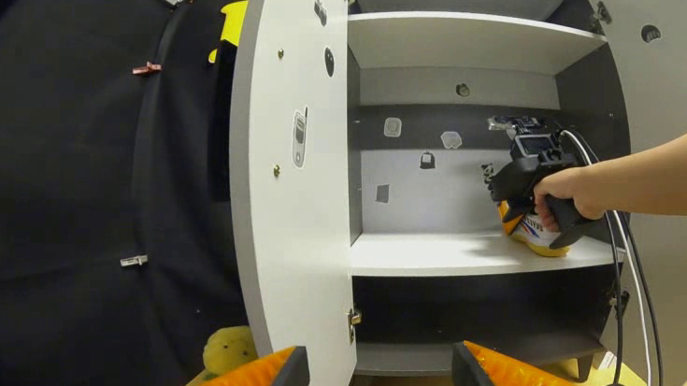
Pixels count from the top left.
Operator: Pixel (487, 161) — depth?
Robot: 24.2 in
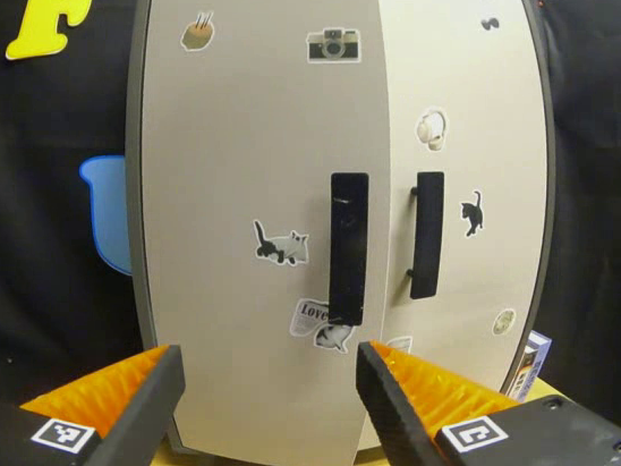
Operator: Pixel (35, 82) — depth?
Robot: 23.8 in
